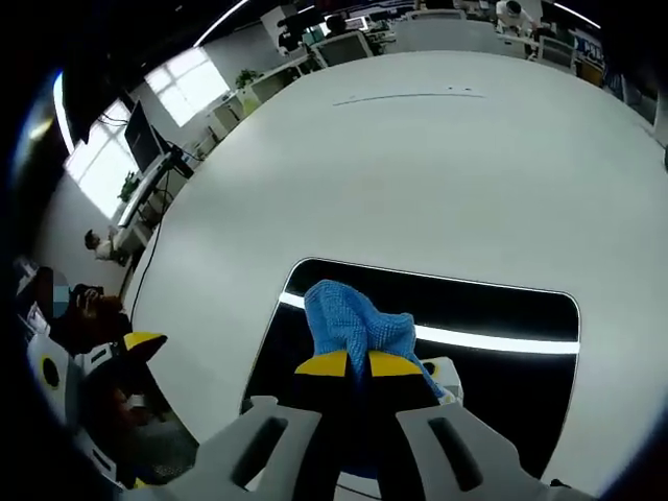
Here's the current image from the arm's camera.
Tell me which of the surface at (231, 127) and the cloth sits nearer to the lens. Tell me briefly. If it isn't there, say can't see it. It's the cloth.
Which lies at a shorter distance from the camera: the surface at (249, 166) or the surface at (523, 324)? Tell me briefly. The surface at (523, 324).
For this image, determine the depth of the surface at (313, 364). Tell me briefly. The surface at (313, 364) sits about 8.8 centimeters away.
